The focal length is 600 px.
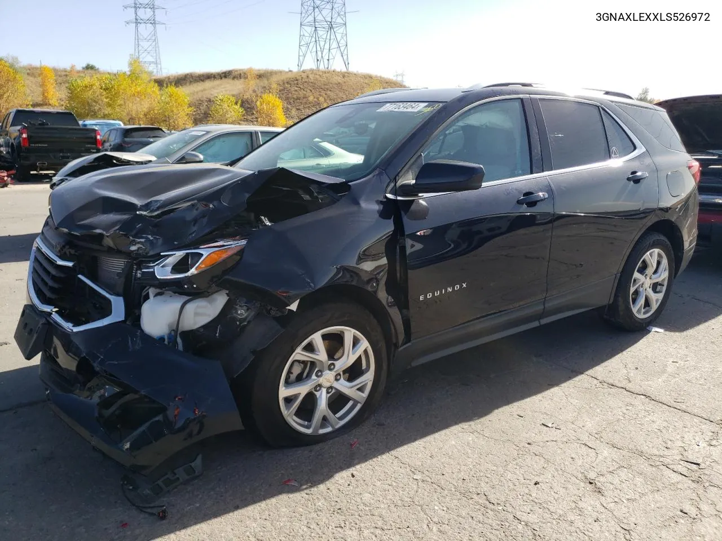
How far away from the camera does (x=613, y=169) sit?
443cm

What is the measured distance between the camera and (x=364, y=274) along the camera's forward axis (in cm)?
304

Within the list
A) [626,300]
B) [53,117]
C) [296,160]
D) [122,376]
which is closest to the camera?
[122,376]

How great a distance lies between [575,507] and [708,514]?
58cm

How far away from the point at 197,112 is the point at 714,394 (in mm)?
70332

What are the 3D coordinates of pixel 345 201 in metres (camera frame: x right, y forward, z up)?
(-0.08, 3.10, 0.36)

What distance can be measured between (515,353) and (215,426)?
262 cm

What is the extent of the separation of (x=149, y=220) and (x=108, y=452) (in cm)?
104

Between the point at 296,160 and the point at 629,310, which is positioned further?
the point at 629,310

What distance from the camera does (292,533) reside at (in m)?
2.49

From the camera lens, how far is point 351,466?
2.97m

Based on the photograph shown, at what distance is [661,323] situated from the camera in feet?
17.3

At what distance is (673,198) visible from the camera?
16.1ft

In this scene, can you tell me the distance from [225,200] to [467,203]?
4.68ft

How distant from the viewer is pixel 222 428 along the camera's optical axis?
2.63 m

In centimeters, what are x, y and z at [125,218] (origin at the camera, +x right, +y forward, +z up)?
(-112, 287, 25)

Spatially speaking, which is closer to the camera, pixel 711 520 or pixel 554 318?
pixel 711 520

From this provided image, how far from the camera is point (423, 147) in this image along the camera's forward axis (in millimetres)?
3434

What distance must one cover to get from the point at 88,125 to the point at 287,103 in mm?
49496

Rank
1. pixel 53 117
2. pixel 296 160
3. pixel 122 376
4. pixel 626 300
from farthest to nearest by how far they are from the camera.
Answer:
1. pixel 53 117
2. pixel 626 300
3. pixel 296 160
4. pixel 122 376

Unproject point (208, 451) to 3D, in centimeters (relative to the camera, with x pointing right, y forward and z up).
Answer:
(-77, 306, -92)

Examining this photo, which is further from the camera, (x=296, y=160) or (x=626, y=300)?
(x=626, y=300)

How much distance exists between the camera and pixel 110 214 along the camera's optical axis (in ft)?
9.73
